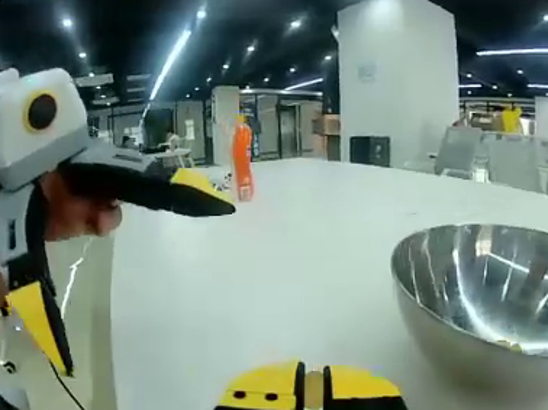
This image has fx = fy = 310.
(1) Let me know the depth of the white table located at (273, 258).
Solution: Estimated at 437 millimetres.
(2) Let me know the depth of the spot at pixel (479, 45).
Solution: Estimated at 3703 millimetres.
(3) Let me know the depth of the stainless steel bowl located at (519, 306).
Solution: Estimated at 180 millimetres.
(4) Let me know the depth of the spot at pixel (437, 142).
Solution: Estimated at 2949 millimetres.
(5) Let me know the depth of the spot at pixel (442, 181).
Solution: Estimated at 989 millimetres.
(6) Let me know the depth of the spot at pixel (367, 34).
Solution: Estimated at 2930 millimetres.
